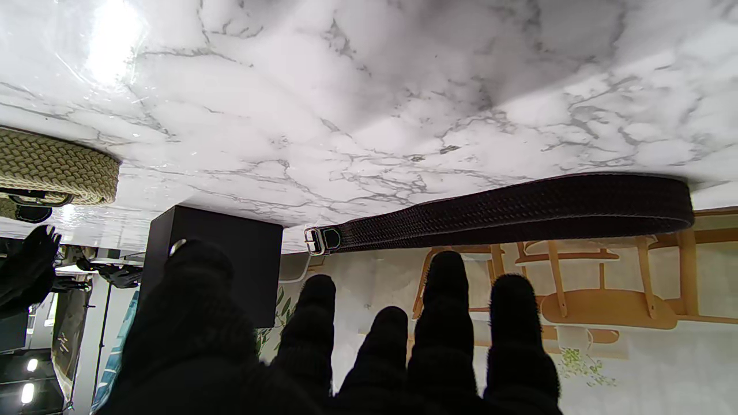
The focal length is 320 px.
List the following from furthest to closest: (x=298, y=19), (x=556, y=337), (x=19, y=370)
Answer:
(x=19, y=370) → (x=556, y=337) → (x=298, y=19)

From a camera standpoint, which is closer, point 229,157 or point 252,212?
point 229,157

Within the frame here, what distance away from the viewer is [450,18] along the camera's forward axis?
110mm

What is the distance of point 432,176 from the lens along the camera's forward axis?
0.849 ft

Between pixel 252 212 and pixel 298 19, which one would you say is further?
pixel 252 212

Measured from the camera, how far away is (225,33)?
0.12 metres

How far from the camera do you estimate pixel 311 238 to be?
49.0 centimetres

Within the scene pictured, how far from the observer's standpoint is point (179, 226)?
373mm

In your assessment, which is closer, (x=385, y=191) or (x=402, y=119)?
(x=402, y=119)

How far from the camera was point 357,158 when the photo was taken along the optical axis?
0.23 meters

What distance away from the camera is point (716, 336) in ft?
1.43

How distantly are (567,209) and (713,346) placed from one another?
1.423ft

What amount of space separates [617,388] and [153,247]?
2.308ft

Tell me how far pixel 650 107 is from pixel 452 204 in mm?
167

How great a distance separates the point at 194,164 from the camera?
25.0 centimetres

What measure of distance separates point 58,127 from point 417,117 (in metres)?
0.22

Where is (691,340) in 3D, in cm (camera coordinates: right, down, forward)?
(47.9, 17.5, 44.7)

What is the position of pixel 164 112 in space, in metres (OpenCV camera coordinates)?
(-0.112, -0.061, 0.177)

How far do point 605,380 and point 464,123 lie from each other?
1.748ft

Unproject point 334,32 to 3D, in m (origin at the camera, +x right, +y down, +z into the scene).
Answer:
(-0.011, -0.071, 0.118)

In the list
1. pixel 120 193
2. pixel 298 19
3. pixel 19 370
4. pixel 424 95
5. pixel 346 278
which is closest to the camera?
pixel 298 19

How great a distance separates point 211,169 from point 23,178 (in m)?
0.11

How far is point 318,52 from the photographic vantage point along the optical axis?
0.13 m
